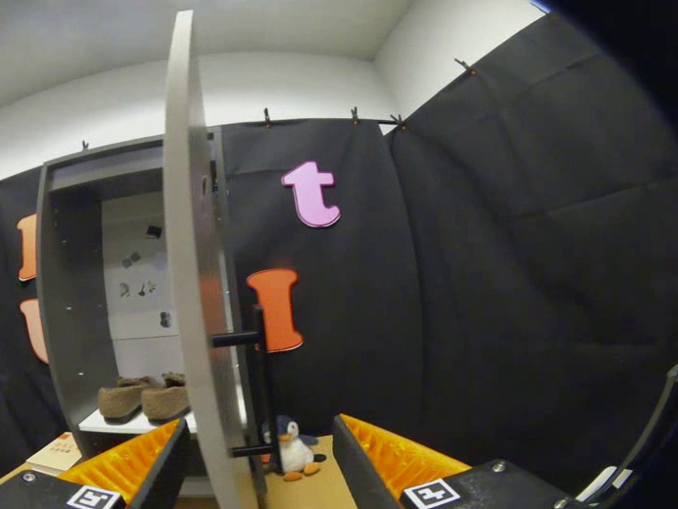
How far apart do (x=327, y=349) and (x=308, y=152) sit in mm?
787

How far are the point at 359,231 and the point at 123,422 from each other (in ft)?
3.046

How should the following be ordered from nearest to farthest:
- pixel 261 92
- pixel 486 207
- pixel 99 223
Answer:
pixel 99 223 → pixel 486 207 → pixel 261 92

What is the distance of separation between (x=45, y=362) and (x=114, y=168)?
859 mm

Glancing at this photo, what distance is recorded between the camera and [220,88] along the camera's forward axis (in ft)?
4.272

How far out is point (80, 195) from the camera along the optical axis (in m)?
0.552

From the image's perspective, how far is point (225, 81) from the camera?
1.327 metres

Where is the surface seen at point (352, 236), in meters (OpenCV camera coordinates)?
(0.047, -0.070, 1.052)

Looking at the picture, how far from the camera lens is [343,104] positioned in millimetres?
1492

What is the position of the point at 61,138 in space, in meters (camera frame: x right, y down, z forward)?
(-1.265, -0.739, 0.965)

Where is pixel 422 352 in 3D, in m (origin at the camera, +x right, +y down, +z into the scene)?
(0.313, 0.381, 1.035)

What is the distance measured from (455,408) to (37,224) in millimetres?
1301

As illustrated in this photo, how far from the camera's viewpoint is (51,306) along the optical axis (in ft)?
1.285

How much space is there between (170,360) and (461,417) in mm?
949

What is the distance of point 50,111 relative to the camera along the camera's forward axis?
0.977m

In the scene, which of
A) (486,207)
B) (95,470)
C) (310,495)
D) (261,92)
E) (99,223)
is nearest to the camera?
(95,470)

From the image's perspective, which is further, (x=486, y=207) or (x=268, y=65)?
(x=268, y=65)

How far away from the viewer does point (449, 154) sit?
95.4 cm

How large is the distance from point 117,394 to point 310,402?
2.143 feet

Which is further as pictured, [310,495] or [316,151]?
[316,151]

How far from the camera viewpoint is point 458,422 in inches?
34.33

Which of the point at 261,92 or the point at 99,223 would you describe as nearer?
the point at 99,223

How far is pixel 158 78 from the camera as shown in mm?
1202
